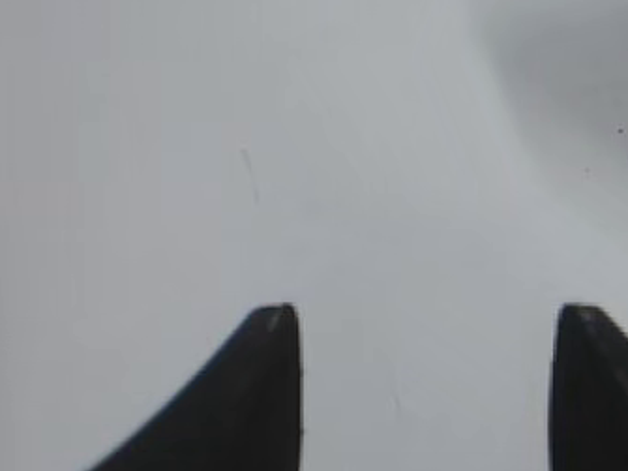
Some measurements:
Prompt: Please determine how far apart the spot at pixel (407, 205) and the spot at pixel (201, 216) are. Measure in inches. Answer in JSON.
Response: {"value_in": 4.0}

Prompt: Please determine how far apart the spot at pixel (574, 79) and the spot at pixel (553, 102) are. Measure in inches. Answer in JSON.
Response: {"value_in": 0.8}

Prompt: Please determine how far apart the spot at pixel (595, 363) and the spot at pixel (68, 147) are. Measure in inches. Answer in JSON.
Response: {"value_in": 17.3}

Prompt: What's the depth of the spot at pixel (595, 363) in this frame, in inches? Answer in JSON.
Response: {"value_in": 3.9}

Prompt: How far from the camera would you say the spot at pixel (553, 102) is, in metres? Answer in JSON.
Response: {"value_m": 0.470}

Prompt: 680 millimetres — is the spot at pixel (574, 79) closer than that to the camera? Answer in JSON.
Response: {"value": true}

